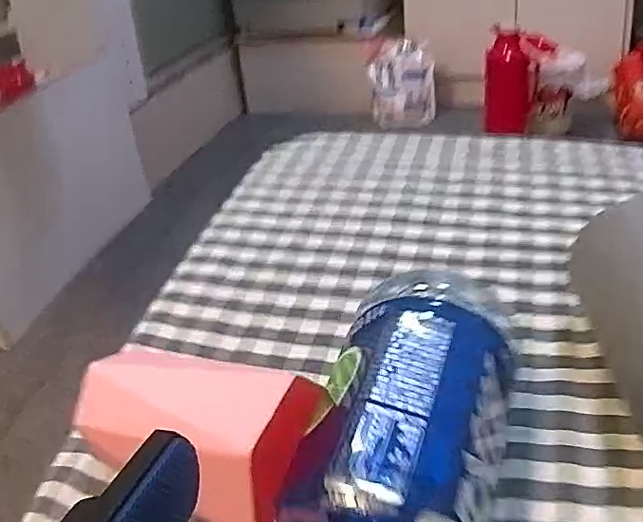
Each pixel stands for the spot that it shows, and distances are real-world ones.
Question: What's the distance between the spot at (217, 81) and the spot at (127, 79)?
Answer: 0.47 meters.

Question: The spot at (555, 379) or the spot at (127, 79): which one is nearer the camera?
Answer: The spot at (555, 379).

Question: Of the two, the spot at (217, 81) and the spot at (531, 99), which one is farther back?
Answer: The spot at (217, 81).

